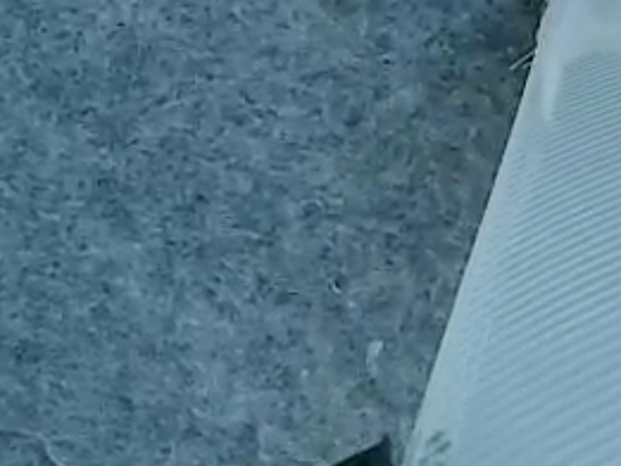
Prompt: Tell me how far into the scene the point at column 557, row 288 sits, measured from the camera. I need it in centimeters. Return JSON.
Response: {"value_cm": 24.1}

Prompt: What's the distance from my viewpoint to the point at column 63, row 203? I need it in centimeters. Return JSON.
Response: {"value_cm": 26.1}

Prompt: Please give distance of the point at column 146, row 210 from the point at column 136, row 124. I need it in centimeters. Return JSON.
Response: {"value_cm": 2.0}

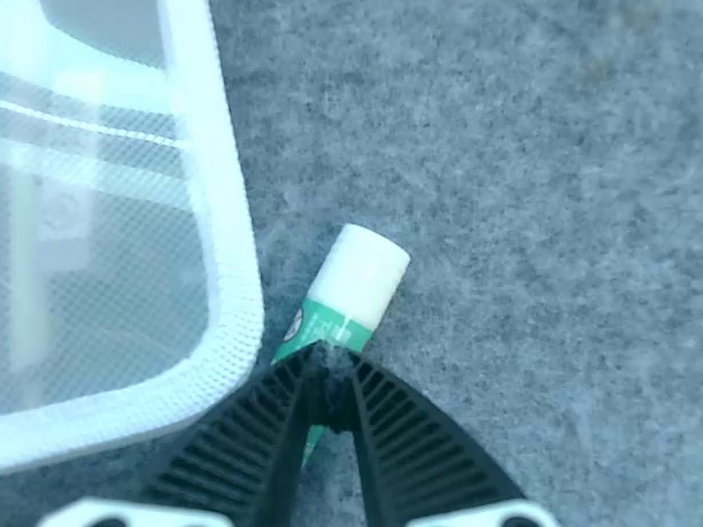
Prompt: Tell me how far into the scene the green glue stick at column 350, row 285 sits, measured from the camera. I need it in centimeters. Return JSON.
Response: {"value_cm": 12.9}

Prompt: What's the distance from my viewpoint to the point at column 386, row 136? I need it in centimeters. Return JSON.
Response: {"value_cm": 15.1}

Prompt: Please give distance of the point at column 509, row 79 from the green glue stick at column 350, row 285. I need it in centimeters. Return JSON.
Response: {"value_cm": 7.8}

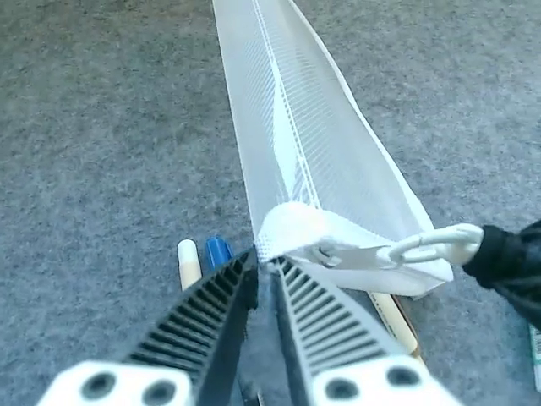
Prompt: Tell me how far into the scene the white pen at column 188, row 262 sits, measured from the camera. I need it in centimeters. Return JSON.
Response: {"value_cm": 22.4}

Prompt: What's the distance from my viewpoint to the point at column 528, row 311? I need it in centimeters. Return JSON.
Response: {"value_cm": 10.6}

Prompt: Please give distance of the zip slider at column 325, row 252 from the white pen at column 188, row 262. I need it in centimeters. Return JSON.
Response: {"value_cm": 12.2}

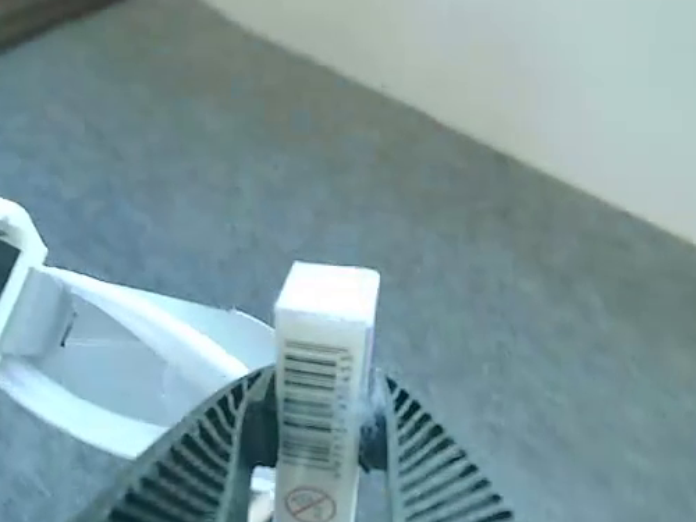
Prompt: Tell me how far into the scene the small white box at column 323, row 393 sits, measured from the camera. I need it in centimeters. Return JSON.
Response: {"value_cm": 11.3}

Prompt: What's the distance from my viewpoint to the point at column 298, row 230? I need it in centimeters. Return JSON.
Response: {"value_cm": 48.4}

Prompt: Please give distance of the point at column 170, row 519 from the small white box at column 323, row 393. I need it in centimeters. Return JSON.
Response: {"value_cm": 3.5}

